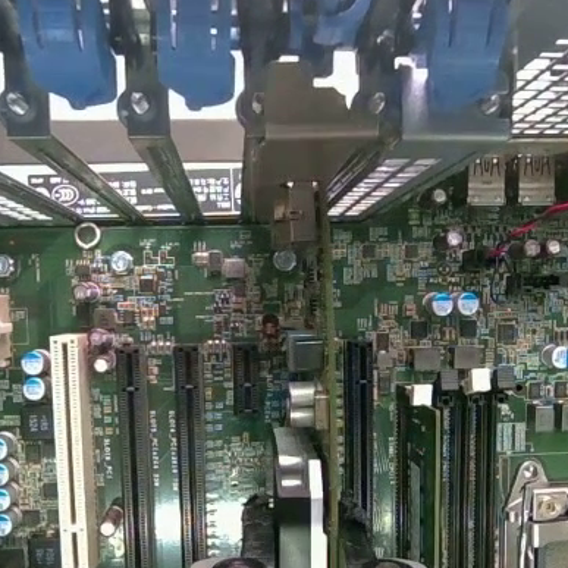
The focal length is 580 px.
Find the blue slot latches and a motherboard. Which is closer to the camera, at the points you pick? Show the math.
Blue slot latches: pixel (195, 38), depth: about 8.6 cm
Motherboard: pixel (454, 355), depth: about 21.4 cm
Depths: 8.6 < 21.4
Answer: blue slot latches
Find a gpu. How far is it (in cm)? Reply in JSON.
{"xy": [303, 554], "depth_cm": 13.5}
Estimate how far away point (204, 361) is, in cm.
21.0
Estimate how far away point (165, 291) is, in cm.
20.8
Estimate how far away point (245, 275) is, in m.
0.209
